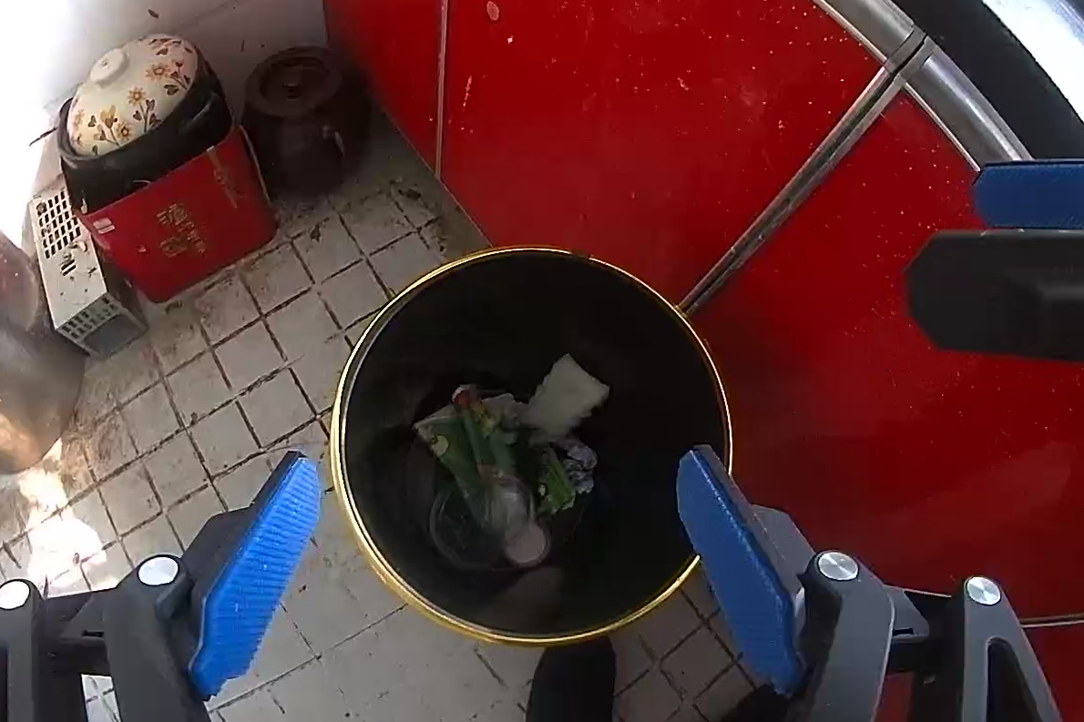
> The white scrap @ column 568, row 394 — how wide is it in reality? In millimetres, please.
approximately 49 mm
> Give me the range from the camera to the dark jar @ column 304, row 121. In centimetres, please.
approximately 78.6 cm
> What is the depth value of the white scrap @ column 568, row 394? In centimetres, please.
approximately 47.0 cm
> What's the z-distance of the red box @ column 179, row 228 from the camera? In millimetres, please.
approximately 731 mm
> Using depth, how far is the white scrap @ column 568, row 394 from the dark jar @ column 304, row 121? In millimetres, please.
approximately 594 mm
